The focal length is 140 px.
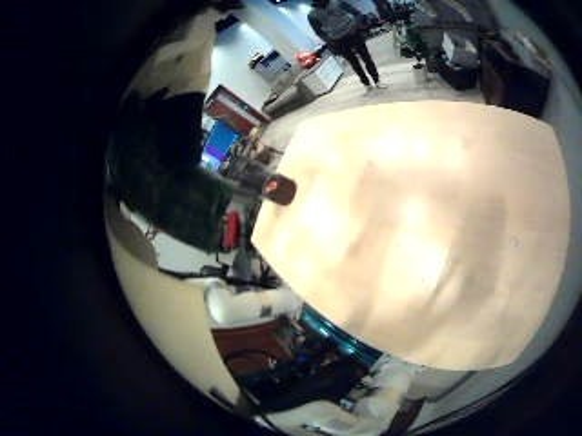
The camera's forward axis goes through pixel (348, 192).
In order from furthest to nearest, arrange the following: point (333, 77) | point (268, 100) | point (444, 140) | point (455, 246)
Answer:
point (268, 100)
point (333, 77)
point (444, 140)
point (455, 246)

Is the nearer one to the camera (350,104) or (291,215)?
(291,215)

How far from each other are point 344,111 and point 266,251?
0.73m

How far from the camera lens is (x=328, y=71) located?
211.8 cm

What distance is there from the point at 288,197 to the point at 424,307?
1.816 ft

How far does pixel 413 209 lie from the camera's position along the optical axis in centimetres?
30.2

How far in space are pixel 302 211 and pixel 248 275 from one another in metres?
1.10

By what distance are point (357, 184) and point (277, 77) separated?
4514mm

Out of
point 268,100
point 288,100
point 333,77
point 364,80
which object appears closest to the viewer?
point 364,80

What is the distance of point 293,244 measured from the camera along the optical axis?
0.45m

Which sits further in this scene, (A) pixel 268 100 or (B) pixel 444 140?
(A) pixel 268 100

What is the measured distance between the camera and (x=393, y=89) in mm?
1527

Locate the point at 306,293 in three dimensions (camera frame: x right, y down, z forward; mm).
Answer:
(-136, 322, 359)

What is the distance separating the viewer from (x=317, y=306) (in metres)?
0.33

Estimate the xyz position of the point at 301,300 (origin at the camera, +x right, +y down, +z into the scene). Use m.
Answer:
(-0.178, 0.399, 0.398)

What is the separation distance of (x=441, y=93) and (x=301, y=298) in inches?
83.22

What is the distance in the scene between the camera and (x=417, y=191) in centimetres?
31.1

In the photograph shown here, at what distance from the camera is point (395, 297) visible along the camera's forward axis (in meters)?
0.25

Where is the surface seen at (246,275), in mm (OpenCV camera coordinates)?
(-947, 766, 931)

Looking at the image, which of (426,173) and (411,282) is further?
(426,173)

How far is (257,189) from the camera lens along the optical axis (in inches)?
16.30

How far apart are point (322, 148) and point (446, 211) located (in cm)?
49.1

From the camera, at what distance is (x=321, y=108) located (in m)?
2.23
